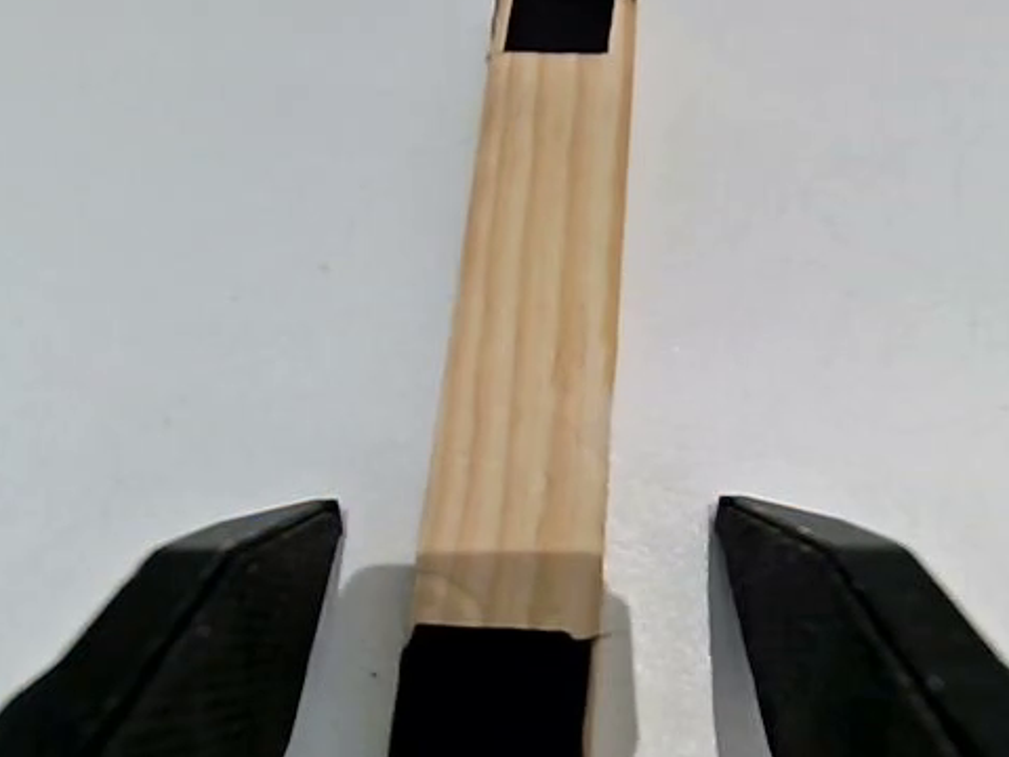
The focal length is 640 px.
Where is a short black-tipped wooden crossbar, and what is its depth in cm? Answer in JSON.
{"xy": [528, 291], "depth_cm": 10.0}
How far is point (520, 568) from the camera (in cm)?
8.7
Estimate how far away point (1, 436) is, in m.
0.112
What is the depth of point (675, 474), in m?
0.105
